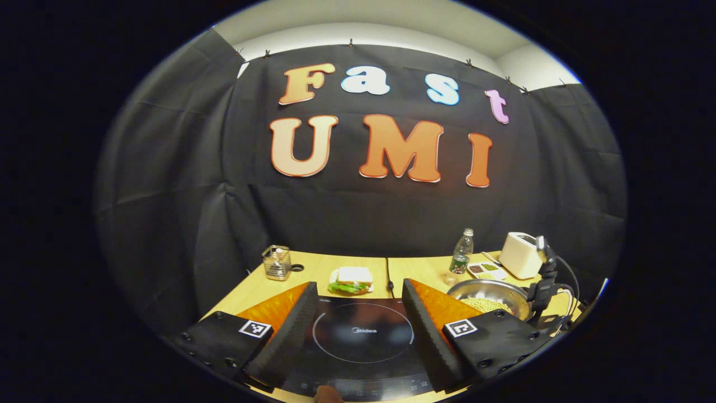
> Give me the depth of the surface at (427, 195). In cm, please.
70 centimeters
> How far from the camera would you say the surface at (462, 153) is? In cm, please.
64 centimeters
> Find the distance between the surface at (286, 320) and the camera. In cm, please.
8 centimeters
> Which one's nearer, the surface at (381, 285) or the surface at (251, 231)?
the surface at (381, 285)
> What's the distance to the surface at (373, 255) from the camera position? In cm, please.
79 centimeters
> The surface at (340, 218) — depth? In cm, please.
75 centimeters
